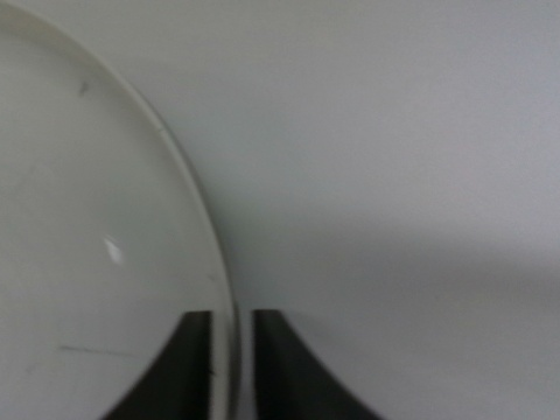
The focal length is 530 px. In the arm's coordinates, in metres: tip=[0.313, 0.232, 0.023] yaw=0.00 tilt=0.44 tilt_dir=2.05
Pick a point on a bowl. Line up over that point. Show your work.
Bowl: pixel (6, 235)
Where the gripper would land: (247, 344)
Offset right in the picture ≈ -0.066 m
Offset up in the picture ≈ 0.027 m
Picture right, in the arm's axes = (cos(yaw), sin(yaw)) = (cos(0.00), sin(0.00)) = (1.000, 0.000)
Picture up, in the arm's axes = (-sin(yaw), cos(yaw)) = (0.000, 1.000)
Move = offset right × picture right + offset up × picture up = -0.066 × (1.000, 0.000) + 0.027 × (0.000, 1.000) = (-0.066, 0.027) m
New position = tip + move = (0.313, 0.232) + (-0.066, 0.027) = (0.247, 0.259) m
Length of the move = √((-0.066)² + 0.027²) = 0.071 m
Lined up before moving (within 0.02 m)? 0.071 ≥ 0.02, so no
